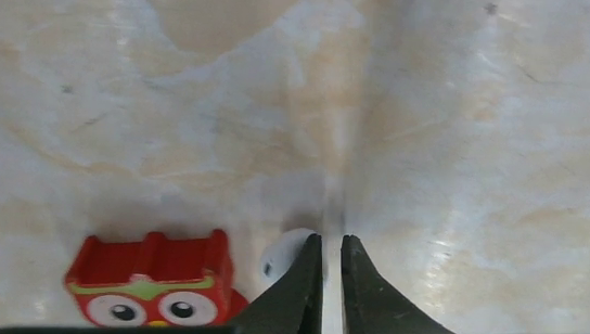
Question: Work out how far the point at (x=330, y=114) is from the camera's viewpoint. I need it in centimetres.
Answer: ~13.0 cm

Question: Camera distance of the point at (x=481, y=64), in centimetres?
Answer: ~12.0 cm

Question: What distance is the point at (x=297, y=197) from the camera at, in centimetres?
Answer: ~14.7 cm

